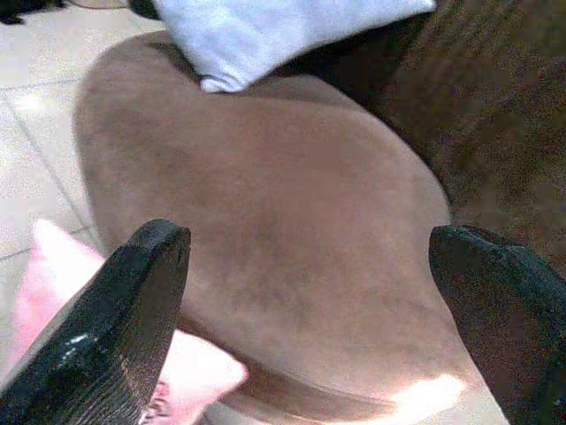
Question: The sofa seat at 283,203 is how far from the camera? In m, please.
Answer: 0.42 metres.

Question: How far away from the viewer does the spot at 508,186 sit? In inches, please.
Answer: 17 inches.

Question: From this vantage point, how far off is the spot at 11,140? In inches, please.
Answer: 35 inches.

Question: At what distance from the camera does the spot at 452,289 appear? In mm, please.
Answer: 96 millimetres.

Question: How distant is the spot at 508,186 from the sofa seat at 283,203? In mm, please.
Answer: 276 millimetres.

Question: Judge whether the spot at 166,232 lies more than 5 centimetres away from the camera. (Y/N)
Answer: Y.

